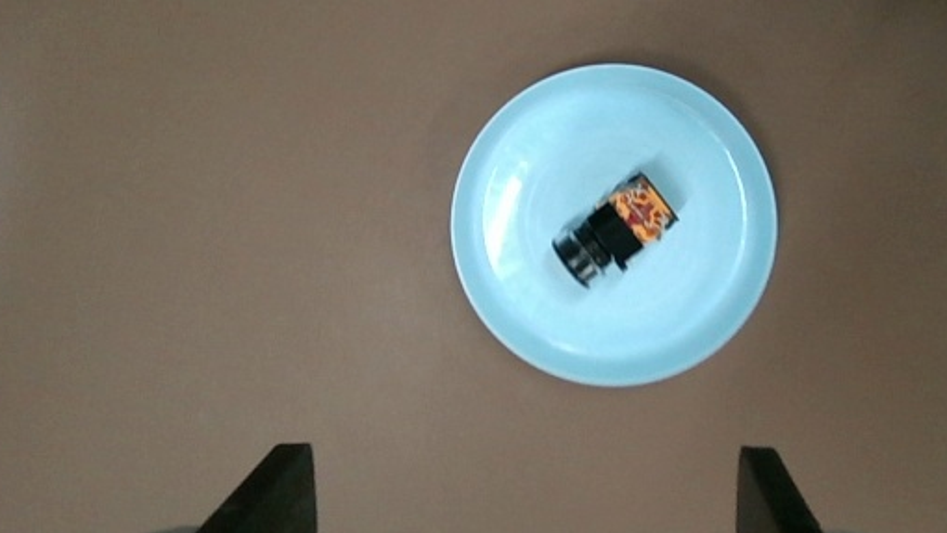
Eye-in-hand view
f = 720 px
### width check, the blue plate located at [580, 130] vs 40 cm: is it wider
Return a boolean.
False

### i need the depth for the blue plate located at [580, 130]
Around 41.5 cm

